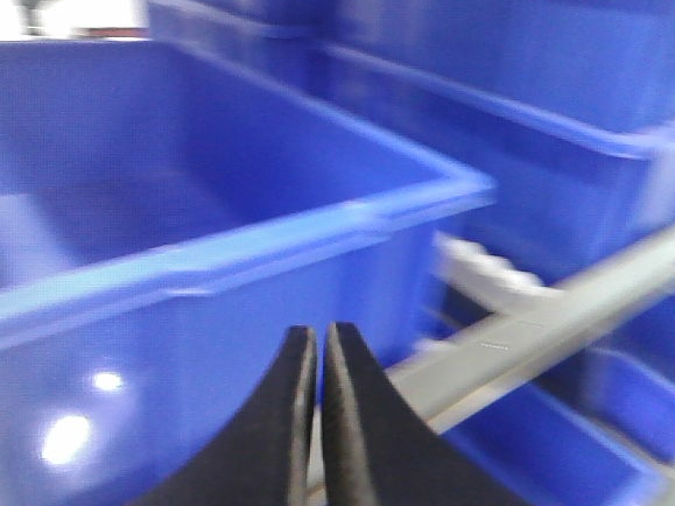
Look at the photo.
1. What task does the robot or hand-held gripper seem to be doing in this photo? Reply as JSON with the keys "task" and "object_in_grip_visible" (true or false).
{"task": "unclear, possibly picking from or placing into storage containers", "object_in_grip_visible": false}
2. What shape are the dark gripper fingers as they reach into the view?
Tapered, narrowing towards the tips
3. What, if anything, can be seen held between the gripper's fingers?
Nothing visible; the fingers look nearly closed
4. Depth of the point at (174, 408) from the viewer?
roughly 31.8 centimeters
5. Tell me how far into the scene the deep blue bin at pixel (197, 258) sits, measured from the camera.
roughly 27.2 centimeters
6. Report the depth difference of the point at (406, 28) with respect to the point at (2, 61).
roughly 13.2 centimeters
